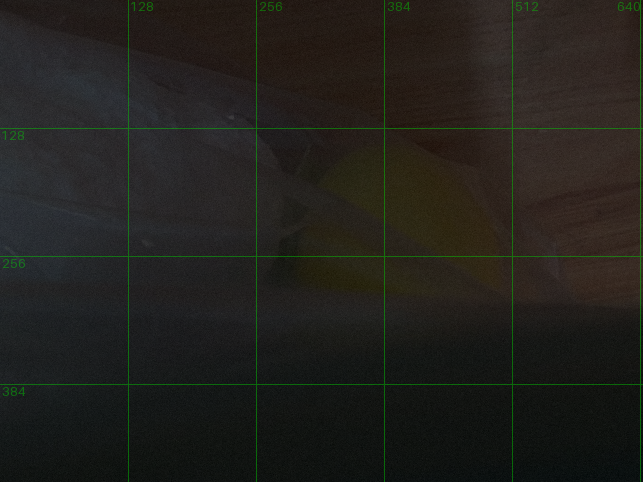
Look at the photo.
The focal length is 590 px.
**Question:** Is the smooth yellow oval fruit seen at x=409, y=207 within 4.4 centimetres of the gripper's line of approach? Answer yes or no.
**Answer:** Yes.

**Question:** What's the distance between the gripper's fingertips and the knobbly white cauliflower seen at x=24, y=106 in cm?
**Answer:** I estimate 9.4 centimetres.

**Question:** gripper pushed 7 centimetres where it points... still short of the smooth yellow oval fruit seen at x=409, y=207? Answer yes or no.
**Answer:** No.

